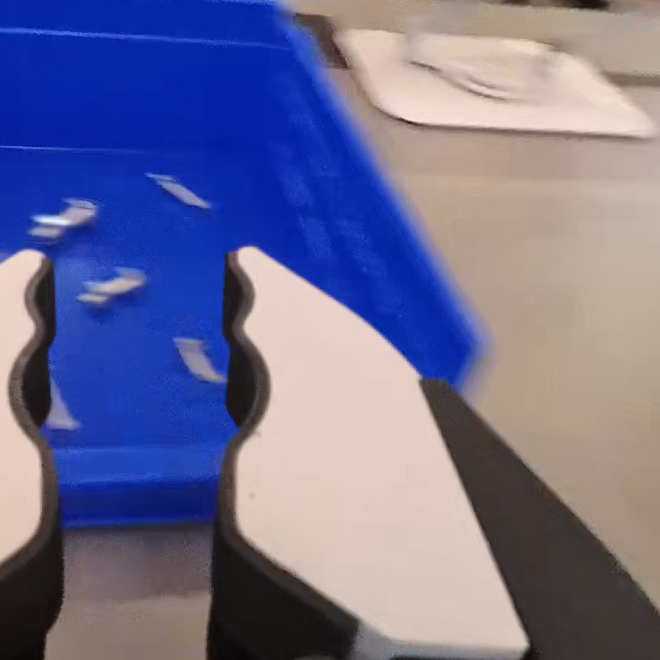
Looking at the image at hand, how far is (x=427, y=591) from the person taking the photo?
72 millimetres

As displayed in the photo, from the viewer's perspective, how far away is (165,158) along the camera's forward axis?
44.0 centimetres

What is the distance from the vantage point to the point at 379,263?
28.9 cm

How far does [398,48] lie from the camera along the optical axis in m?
0.647

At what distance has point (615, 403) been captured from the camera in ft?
1.289
